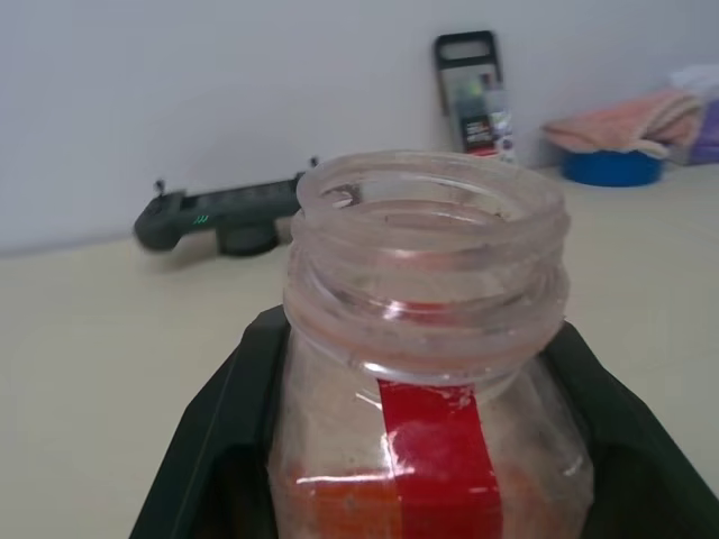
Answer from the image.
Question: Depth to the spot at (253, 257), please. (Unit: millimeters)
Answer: ~445 millimeters

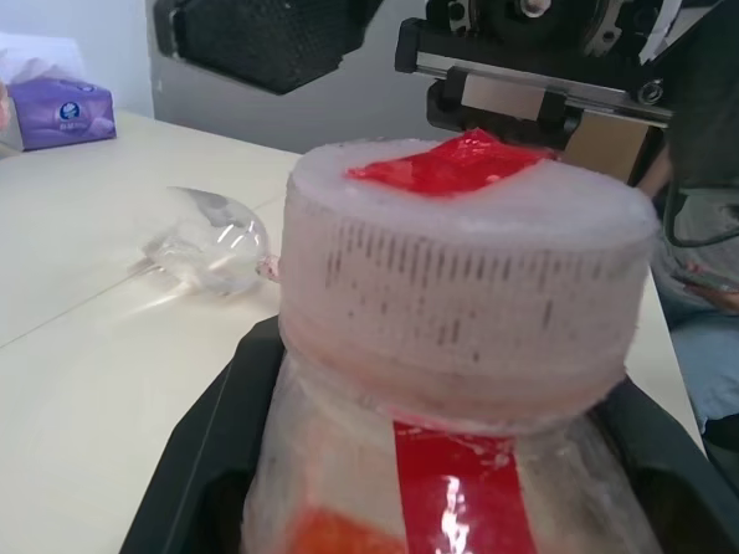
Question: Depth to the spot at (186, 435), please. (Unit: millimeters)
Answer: ~63 millimeters

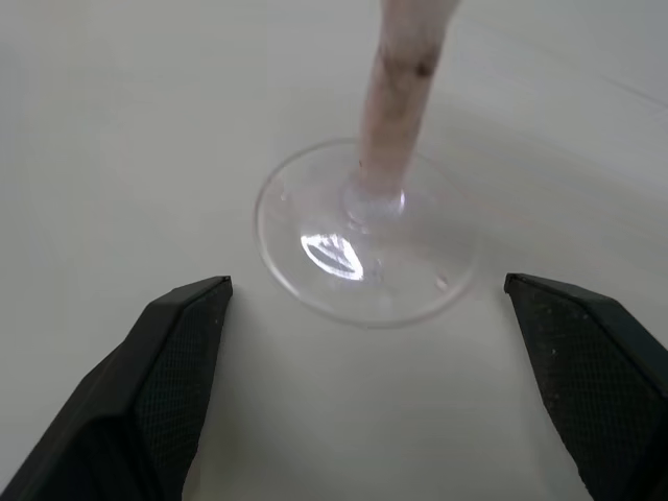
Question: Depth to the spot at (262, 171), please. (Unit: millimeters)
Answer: ~137 millimeters

